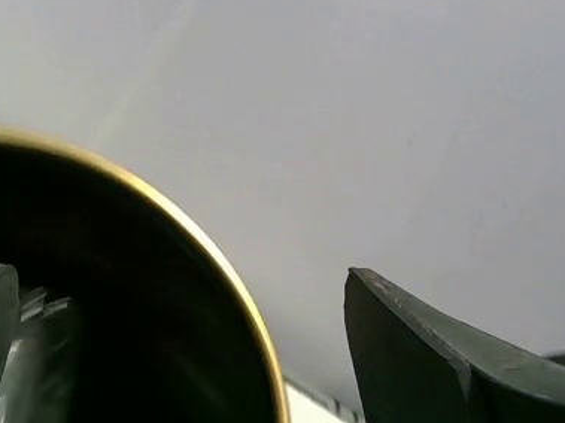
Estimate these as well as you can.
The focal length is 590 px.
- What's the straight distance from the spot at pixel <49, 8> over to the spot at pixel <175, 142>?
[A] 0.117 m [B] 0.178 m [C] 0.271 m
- B
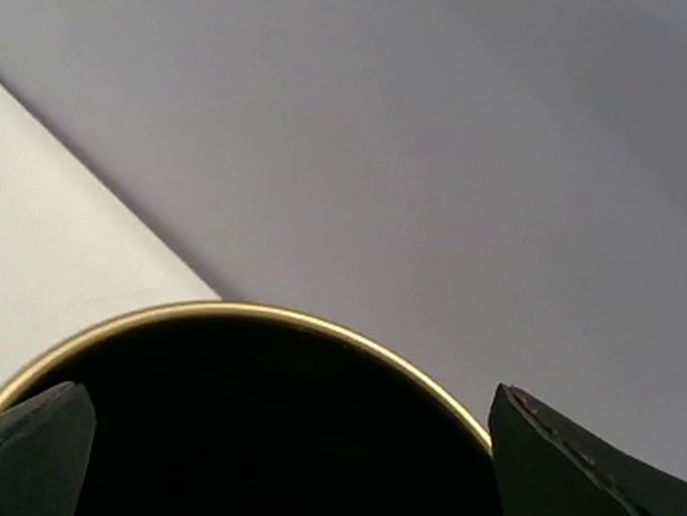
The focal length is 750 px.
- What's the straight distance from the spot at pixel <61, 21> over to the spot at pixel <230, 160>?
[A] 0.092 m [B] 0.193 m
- B
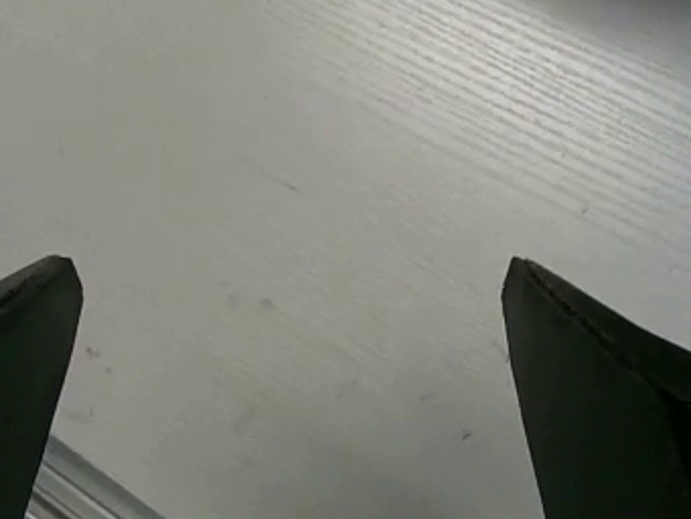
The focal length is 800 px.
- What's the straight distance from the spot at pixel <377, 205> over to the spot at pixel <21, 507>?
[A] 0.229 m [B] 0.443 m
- A
